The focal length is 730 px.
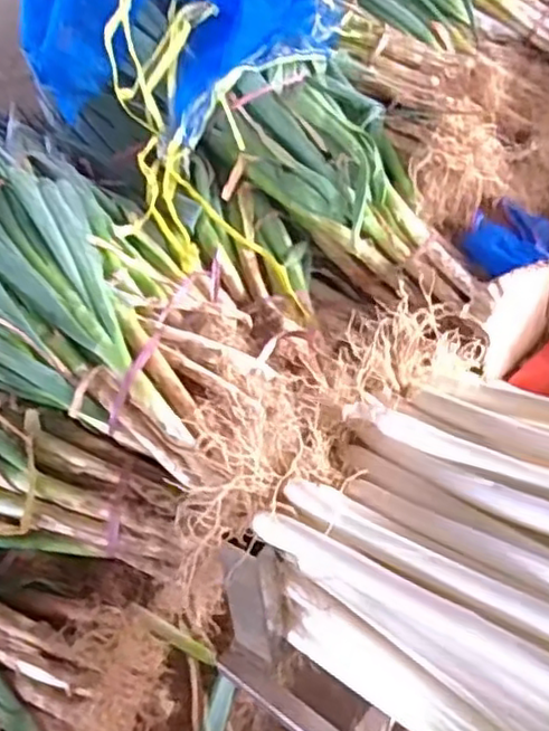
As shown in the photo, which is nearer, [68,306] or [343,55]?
[68,306]

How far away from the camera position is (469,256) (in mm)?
1289

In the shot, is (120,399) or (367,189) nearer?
(120,399)

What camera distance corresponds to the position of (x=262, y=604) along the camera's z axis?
0.585 metres

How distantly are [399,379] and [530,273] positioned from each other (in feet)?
1.750

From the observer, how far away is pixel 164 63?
1.323 metres

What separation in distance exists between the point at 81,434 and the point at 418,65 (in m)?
1.132

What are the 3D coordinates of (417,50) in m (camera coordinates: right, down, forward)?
(0.317, -0.696, 1.602)

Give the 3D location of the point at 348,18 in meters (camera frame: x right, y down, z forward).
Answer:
(0.166, -0.778, 1.627)

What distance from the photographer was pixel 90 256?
3.459ft

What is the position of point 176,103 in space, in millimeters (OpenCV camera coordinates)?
(-179, -478, 1334)

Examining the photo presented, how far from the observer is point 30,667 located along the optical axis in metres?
0.860

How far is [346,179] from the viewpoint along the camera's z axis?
126.3 cm

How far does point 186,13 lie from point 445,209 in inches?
22.87

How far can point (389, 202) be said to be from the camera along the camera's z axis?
1.275 meters

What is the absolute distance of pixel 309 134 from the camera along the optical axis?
50.21 inches

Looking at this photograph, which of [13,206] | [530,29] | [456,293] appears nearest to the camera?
[13,206]

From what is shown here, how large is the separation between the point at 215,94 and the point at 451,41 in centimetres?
75.8

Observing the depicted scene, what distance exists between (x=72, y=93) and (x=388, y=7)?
81.0cm

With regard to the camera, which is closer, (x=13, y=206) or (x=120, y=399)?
(x=120, y=399)

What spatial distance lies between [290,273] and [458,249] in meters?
0.309

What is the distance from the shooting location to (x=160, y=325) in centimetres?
105.1

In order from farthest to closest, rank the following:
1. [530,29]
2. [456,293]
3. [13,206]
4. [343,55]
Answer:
[530,29], [343,55], [456,293], [13,206]
